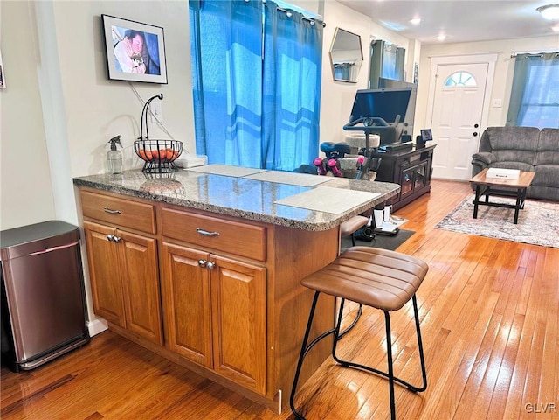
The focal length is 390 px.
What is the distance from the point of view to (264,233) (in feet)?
4.56

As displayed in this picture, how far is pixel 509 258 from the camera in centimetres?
336

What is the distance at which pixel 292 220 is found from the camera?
129 cm

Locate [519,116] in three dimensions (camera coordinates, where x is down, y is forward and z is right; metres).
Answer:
(-1.56, 6.48, 4.03)

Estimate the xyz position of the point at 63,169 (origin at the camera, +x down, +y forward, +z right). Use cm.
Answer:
(-21, 202, -113)

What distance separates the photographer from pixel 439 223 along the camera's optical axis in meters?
4.38

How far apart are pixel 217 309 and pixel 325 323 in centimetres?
59

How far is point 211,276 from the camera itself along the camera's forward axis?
1.59 m

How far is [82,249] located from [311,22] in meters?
3.14

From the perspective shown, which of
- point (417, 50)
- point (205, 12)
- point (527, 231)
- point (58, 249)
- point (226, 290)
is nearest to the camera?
point (226, 290)

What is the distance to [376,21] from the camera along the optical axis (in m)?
5.20

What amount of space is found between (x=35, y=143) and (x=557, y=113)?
283 inches

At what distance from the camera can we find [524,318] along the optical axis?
2.39 metres

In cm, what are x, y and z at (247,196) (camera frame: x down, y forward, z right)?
(-6, 163, -13)

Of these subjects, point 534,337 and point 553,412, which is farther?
point 534,337

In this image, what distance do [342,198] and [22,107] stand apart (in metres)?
1.65

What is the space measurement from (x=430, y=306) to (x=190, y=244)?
66.9 inches

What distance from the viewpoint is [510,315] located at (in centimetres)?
243

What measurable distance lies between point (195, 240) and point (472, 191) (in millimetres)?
5722

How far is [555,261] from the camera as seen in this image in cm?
331

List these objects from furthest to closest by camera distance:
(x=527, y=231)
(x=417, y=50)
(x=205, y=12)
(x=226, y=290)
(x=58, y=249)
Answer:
1. (x=417, y=50)
2. (x=527, y=231)
3. (x=205, y=12)
4. (x=58, y=249)
5. (x=226, y=290)

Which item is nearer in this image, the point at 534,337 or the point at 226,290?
the point at 226,290
